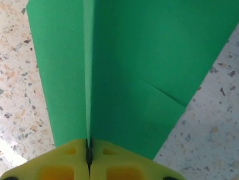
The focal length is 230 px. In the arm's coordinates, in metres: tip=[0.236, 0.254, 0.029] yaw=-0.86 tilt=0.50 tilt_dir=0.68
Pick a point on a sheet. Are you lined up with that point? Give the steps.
Sheet: pixel (162, 9)
Where the gripper would land: (89, 140)
Error right in the picture ≈ 0.036 m
Error up in the picture ≈ 0.062 m
Picture right, in the arm's axes = (cos(yaw), sin(yaw)) = (cos(-0.86), sin(-0.86)) = (0.652, -0.758)
Picture up, in the arm's axes = (-sin(yaw), cos(yaw)) = (0.758, 0.652)
Move = error right · picture right + error up · picture up = 0.036 · (0.652, -0.758) + 0.062 · (0.758, 0.652) = (0.070, 0.013) m
Goal = tip + move = (0.236, 0.254) + (0.070, 0.013) = (0.306, 0.267) m
Length of the move = √(0.070² + 0.013²) = 0.071 m
Lined up (within 0.02 m)? 0.071 ≥ 0.02, so no
